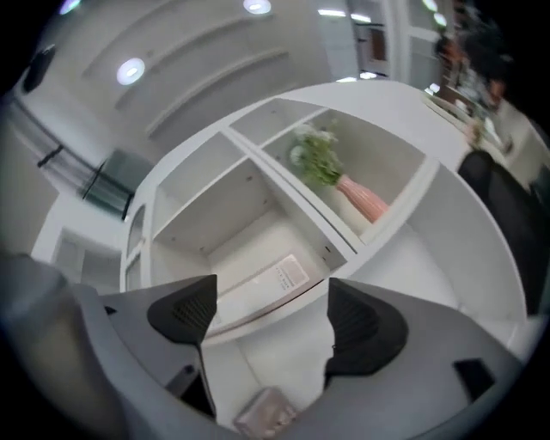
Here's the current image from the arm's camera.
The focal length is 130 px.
What is the depth value of the point at [268, 321]? (Unit: inches) Number only. 6
What's the camera's distance to the point at [204, 121]? (Unit: inches) Number only. 119
How much farther away does the point at [161, 184] sit than the point at [180, 241]? (Unit: inches) Number only. 4
